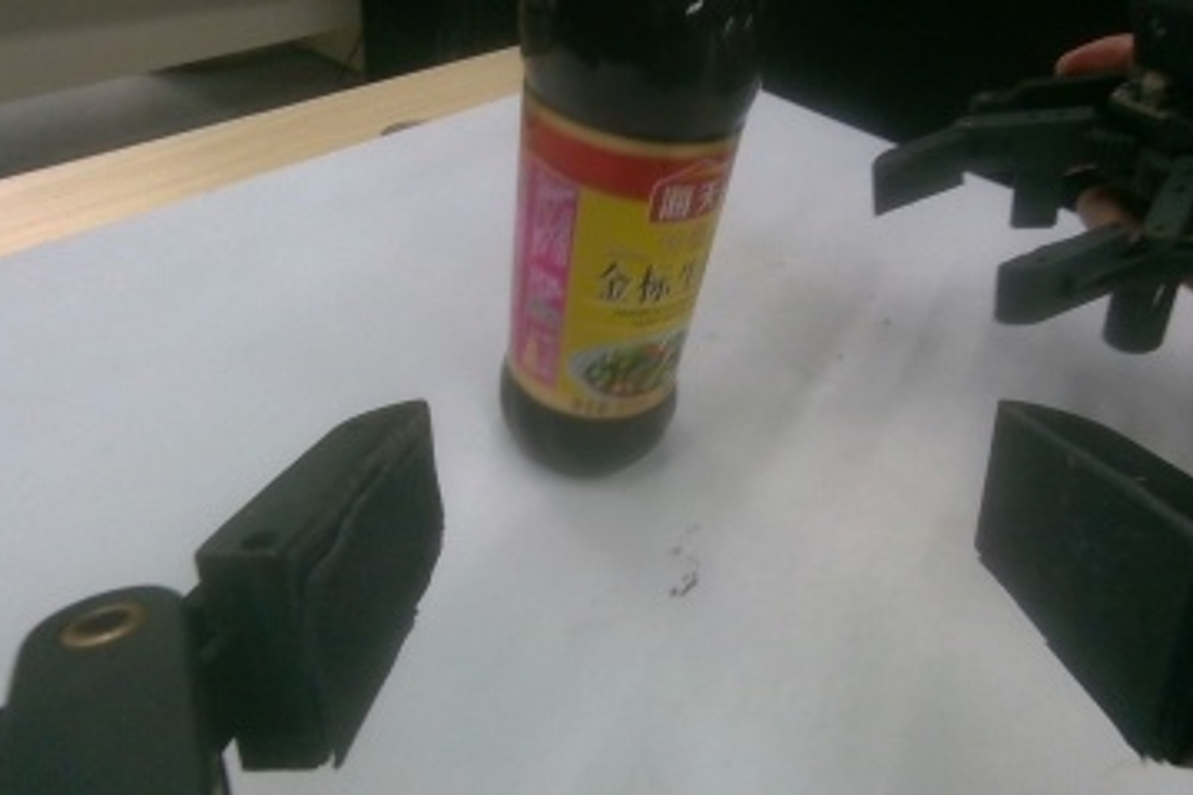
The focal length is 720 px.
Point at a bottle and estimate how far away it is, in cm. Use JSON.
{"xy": [637, 64], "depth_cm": 16.3}
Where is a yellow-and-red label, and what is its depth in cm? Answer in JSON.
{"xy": [618, 193], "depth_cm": 18.4}
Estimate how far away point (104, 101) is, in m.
1.696
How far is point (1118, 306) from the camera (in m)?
0.306
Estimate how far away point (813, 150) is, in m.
0.521
